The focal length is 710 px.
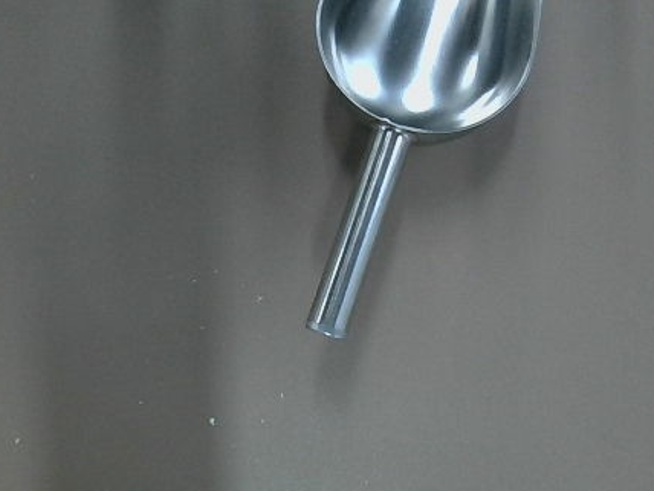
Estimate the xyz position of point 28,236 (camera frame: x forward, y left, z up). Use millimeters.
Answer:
(360, 150, 4)

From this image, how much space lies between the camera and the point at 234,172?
361 millimetres

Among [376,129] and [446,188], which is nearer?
[376,129]

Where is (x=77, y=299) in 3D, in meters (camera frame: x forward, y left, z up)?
(0.359, 0.126, -0.027)

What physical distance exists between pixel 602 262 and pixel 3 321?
0.306 metres

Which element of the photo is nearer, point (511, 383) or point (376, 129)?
point (376, 129)

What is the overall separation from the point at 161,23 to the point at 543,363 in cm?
25.9

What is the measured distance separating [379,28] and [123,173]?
0.145m

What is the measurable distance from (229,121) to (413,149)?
94mm

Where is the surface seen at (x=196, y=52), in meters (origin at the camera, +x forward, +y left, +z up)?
(0.362, 0.065, 0.096)

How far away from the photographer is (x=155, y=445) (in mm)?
358

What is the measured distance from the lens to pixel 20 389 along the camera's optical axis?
1.175 feet

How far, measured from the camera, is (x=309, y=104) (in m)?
0.362

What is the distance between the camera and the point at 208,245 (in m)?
0.360

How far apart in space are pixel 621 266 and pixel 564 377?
2.51 inches

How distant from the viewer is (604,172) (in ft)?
1.186

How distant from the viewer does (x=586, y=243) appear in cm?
36.1

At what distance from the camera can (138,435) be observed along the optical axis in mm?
358

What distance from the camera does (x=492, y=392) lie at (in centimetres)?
35.9

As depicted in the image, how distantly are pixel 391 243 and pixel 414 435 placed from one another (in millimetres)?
99

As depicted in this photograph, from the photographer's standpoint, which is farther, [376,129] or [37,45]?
[37,45]
